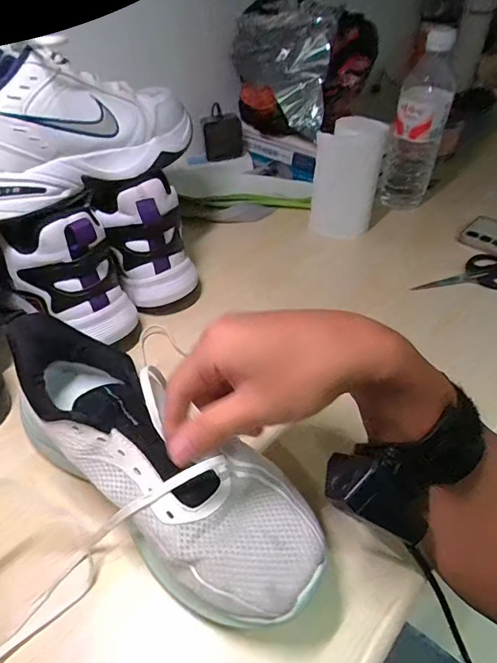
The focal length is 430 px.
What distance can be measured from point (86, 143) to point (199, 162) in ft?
1.240

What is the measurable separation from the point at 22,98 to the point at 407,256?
1.497ft

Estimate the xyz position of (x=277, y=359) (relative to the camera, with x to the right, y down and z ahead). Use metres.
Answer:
(0.015, 0.015, 0.224)

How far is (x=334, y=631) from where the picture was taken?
0.906 ft

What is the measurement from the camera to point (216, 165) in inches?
28.89

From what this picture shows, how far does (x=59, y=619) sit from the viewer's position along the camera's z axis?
0.903ft

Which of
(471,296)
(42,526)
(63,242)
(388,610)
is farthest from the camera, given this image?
(471,296)

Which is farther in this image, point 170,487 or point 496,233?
point 496,233

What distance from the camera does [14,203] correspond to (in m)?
0.354

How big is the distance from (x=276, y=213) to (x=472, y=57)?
31.32 inches

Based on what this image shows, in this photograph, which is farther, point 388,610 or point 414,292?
point 414,292

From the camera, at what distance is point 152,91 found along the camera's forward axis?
452 millimetres

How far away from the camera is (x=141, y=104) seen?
16.67 inches

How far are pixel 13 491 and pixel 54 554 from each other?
2.51 inches

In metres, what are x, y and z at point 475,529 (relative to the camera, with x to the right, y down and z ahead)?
(0.133, 0.116, 0.253)

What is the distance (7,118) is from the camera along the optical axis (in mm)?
331

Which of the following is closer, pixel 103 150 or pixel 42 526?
pixel 42 526

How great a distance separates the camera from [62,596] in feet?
0.933

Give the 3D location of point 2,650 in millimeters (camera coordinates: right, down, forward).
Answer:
(-150, 195, 263)

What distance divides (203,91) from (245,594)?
0.683 metres

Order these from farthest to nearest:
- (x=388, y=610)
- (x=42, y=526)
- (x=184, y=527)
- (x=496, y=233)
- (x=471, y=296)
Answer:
(x=496, y=233)
(x=471, y=296)
(x=42, y=526)
(x=388, y=610)
(x=184, y=527)

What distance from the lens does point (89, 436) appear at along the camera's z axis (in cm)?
27.4

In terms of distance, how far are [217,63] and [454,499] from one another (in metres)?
0.663
